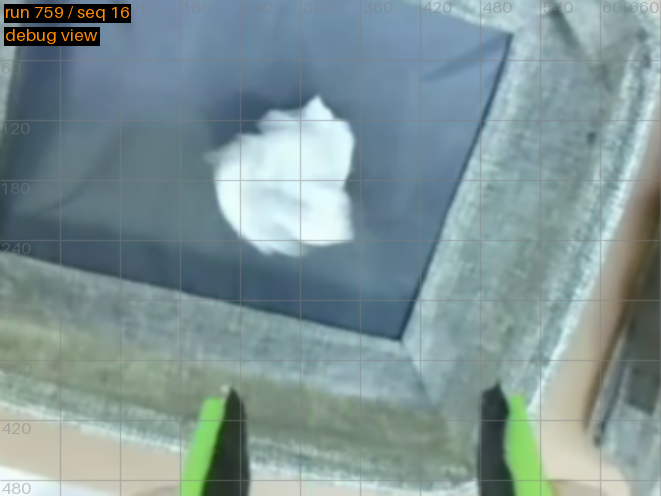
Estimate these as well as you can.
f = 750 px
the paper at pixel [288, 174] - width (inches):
2.3
